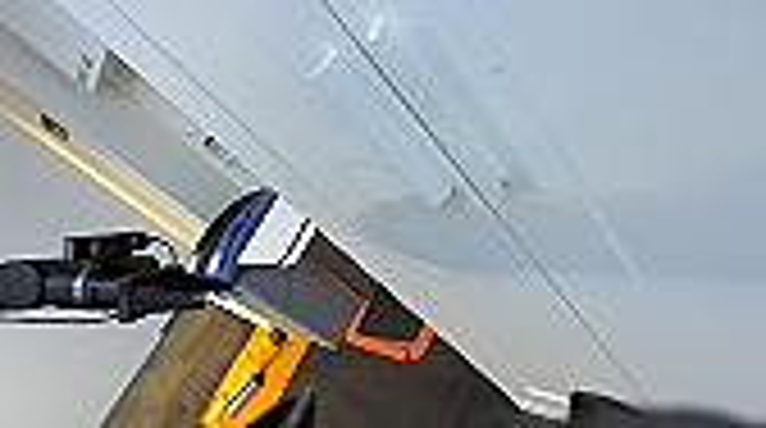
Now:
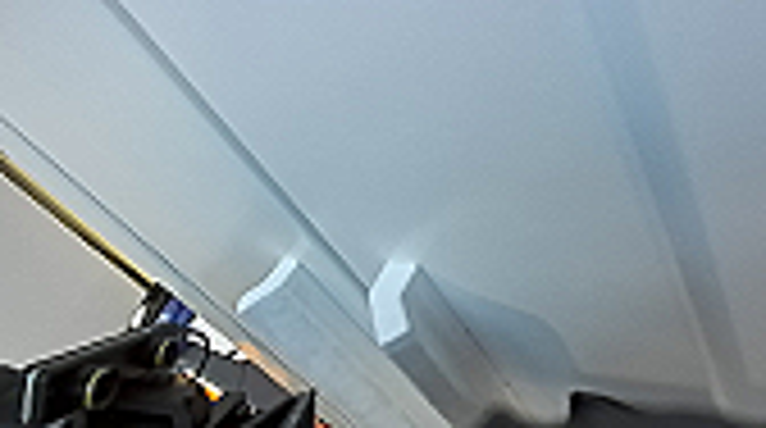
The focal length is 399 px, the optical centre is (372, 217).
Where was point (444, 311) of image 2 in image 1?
[395, 44]
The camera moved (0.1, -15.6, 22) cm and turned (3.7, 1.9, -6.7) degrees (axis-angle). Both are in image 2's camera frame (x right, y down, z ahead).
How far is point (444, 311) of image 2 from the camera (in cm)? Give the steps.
Same point in image 1: (395, 44)
Lens distortion: small
With the camera's turn undone = (395, 44) rotated by (-3.7, -1.9, 6.7) degrees = (399, 77)
Parallax in y = 77 - 311 = -234 px
Pixels from centre = 77 - 217 = -140 px
Depth = (focal length * move down - pixels from centre * move ahead) / parallax = (399 * (-15.6) - (-140) * 22) / (-234) = (-6224.4 - (-3080)) / (-234) = -3144.4 / (-234) = 13.4 cm
